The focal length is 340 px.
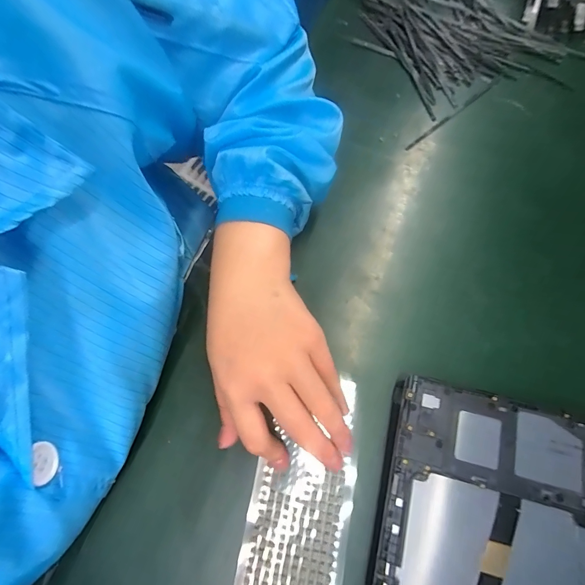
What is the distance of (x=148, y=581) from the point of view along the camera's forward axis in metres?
0.253

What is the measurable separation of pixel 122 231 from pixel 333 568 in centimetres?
25.5

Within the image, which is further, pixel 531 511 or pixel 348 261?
pixel 348 261

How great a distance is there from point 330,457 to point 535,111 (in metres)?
0.373

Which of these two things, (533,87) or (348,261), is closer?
(348,261)

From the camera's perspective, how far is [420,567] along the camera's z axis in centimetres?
21.2

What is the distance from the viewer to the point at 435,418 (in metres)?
0.236

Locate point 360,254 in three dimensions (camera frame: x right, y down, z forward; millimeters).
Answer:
(58, -33, 297)

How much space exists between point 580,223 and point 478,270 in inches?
4.25

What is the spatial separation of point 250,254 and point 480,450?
19.9 centimetres

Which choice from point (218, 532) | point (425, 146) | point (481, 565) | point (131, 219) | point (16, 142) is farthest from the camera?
point (425, 146)

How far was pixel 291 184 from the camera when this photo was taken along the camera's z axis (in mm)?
235

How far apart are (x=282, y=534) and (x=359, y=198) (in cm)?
27.1

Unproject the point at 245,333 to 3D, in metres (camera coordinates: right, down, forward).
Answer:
(-0.029, 0.025, 0.213)

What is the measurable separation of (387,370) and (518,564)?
135mm

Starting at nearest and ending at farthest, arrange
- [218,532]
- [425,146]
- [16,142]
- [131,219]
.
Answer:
[16,142] < [131,219] < [218,532] < [425,146]

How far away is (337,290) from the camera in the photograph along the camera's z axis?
11.35 inches

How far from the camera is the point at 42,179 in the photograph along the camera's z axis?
0.486ft

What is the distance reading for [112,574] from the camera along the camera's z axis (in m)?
0.251

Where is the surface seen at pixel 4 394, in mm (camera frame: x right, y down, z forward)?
(-121, 43, 143)

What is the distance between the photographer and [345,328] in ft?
0.913

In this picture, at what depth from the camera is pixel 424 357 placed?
0.273 m
